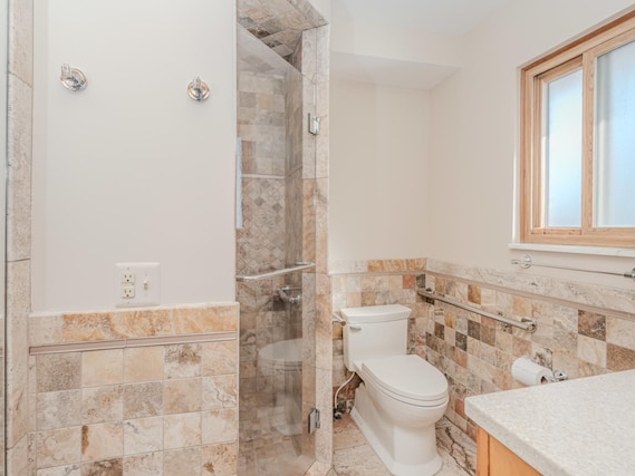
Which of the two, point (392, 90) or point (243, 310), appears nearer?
point (243, 310)

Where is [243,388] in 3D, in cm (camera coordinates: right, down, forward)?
(-28, 59, 132)

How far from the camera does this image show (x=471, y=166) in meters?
2.08

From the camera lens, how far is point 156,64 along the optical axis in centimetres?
118

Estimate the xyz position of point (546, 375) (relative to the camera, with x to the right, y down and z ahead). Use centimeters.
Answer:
(105, 63, 150)

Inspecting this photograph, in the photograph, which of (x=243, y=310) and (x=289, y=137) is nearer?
(x=243, y=310)

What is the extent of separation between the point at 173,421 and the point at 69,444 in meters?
0.31

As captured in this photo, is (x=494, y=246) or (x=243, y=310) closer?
(x=243, y=310)

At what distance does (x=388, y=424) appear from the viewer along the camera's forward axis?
185cm

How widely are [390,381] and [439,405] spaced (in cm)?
26

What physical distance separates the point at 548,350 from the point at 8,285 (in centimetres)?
211

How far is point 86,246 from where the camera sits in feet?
3.71

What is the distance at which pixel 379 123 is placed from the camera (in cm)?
242

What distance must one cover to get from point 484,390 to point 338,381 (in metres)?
0.93

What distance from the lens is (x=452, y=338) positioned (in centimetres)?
221

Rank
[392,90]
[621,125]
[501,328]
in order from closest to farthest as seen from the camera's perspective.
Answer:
[621,125] → [501,328] → [392,90]

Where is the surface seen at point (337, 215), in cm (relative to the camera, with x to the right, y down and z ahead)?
(14, -16, 236)

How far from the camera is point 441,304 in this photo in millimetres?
2320

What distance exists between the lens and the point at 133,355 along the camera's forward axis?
1151mm

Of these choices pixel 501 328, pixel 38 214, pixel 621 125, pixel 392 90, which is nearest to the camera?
pixel 38 214

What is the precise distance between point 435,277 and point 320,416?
1.24 m

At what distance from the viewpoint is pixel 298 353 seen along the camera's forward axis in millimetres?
1661

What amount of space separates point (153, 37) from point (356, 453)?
2.24m
